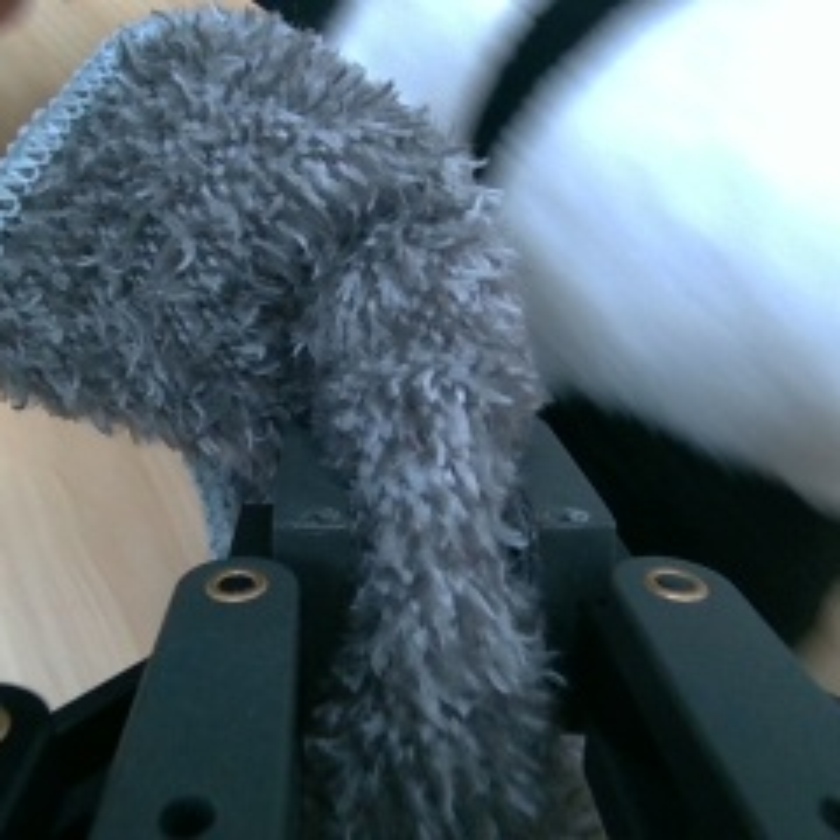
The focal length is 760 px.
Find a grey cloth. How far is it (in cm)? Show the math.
Pixel: (309, 351)
Endpoints: (57, 98), (546, 669)
Apparent size = sqrt((546 - 57)**2 + (669 - 98)**2) = 752 px
Real size ~ 8.8 cm
Depth = focal length * real size / apparent size = 760 * 8.8 / 752 = 8.9 cm
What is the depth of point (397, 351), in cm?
8.5
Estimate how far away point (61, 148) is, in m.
0.094
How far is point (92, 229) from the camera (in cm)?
9.5
